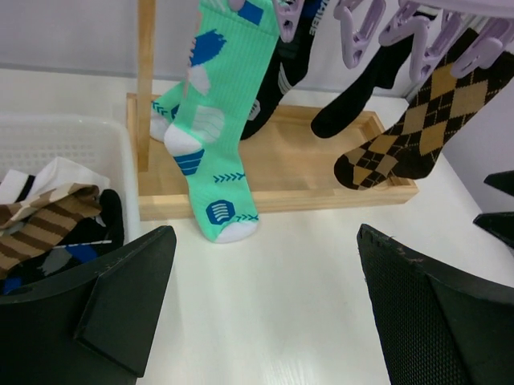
Question: In a camera coordinate system whose z axis points into the scene, would the lilac plastic peg seen at [287, 14] sit at a higher z than the diamond-patterned sock seen at [405, 151]? Format: JSON
Answer: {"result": "no"}

Question: Would the claim 'the diamond-patterned sock seen at [405, 151] sits to the left of the soft mint-green sock seen at [234, 42] from the camera's view' be a mistake? Format: JSON
Answer: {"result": "yes"}

Question: If my eyes are on the diamond-patterned sock seen at [405, 151] and I'm where the camera is, should I glance right or left to spot the soft mint-green sock seen at [234, 42]? Format: JSON
Answer: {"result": "left"}

Question: If a torch held at the camera lights two identical objects, which ends up lit more strongly, the lilac plastic peg seen at [287, 14] or the diamond-patterned sock seen at [405, 151]? Format: JSON
Answer: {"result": "the lilac plastic peg"}

